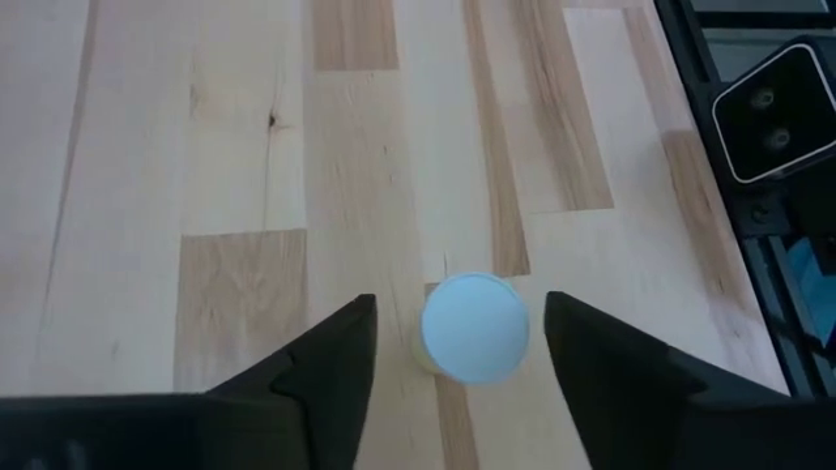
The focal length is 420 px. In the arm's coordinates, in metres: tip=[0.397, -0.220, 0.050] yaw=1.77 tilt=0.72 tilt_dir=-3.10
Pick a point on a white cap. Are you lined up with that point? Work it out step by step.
White cap: pixel (477, 330)
Where the gripper would land, going straight down: (461, 313)
Gap right in the image ≈ 0.001 m
Gap up in the image ≈ -0.006 m
Image right, in the arm's axes = (cos(yaw), sin(yaw)) = (cos(1.77), sin(1.77)) = (-0.198, 0.980)
Image up, in the arm's axes = (-sin(yaw), cos(yaw)) = (-0.980, -0.198)
Move = gap right × image right + gap up × image up = 0.001 × (-0.198, 0.980) + (-0.006) × (-0.980, -0.198) = (0.006, 0.002) m
Target = tip + move = (0.397, -0.220) + (0.006, 0.002) = (0.403, -0.218) m
Distance to move = √(0.006² + 0.002²) = 0.006 m
Lined up (within 0.02 m)? 0.006 < 0.02, so yes
